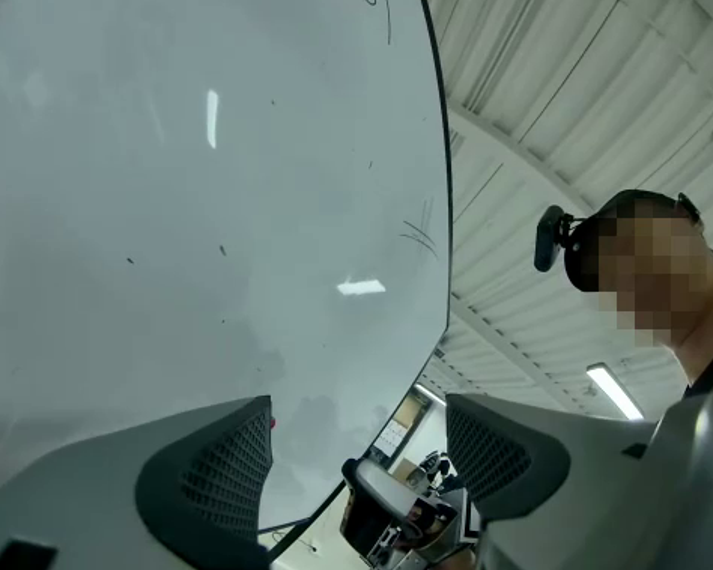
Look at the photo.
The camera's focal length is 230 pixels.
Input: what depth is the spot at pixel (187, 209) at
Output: 14.4 centimeters
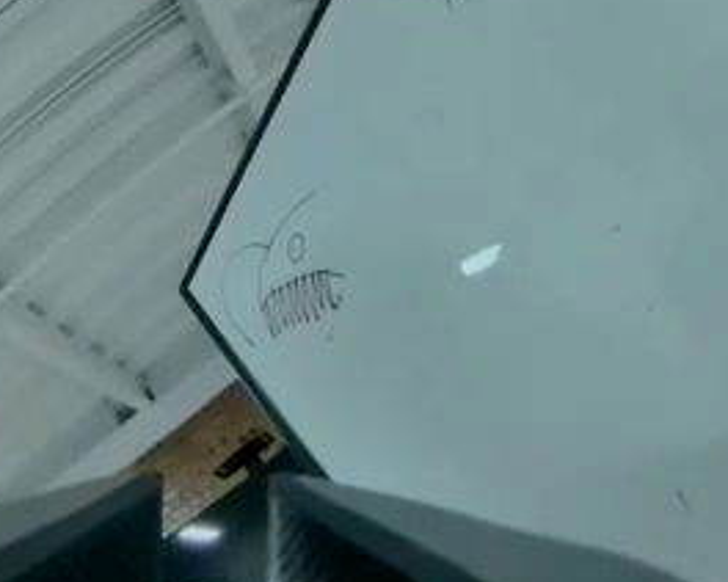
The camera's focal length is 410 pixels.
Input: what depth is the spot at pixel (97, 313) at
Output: 192.2 centimeters
